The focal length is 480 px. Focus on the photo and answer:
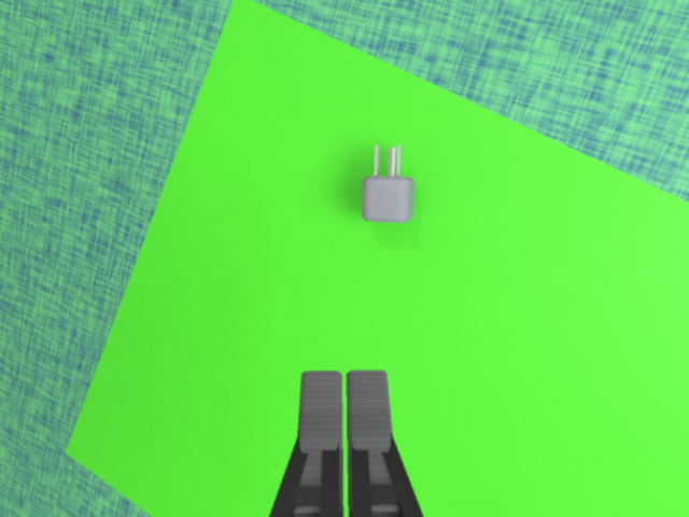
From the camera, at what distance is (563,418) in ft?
0.918

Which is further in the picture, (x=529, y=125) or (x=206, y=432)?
(x=206, y=432)

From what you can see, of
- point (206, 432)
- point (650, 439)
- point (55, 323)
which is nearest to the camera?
point (650, 439)

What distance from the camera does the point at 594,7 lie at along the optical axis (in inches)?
9.77

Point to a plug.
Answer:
(388, 192)

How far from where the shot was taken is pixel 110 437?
378 mm

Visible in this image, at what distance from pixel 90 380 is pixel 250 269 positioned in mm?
171

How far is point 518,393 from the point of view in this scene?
0.935ft

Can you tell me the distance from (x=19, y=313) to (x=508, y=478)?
0.386m

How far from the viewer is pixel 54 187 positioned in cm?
36.1

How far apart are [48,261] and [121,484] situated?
0.185 metres

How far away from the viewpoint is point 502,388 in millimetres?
287

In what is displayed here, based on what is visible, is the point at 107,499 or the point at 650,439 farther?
the point at 107,499

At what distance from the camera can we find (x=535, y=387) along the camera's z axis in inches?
11.09

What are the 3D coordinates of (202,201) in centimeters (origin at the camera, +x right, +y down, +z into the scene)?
(-9.7, -3.9, 32.7)

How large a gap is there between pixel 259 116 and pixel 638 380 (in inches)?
10.72

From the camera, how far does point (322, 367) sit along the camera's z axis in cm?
31.9

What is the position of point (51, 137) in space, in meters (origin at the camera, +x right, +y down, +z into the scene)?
(-0.218, -0.090, 0.356)
